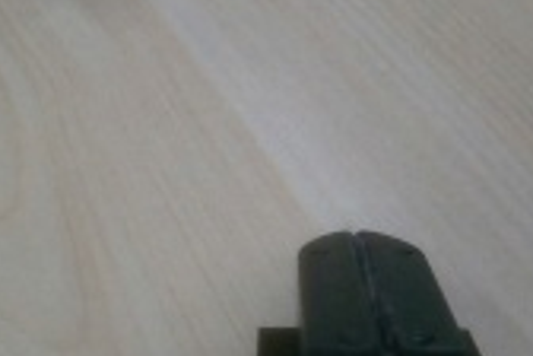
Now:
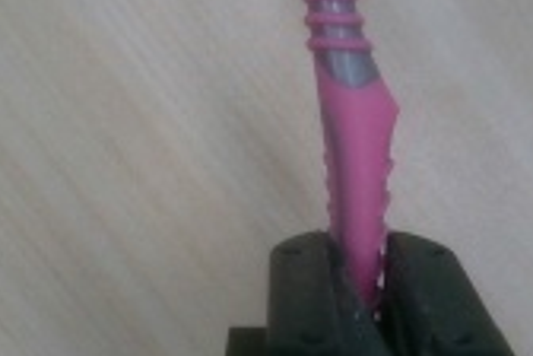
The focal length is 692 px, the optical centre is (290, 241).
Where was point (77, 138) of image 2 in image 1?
out of view
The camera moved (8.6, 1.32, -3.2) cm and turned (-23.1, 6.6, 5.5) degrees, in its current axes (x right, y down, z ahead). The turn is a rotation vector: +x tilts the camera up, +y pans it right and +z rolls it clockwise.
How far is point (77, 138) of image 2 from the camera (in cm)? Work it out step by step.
Same point in image 1: out of view, so can't triangulate
Depth by eye ≈ 14.8 cm
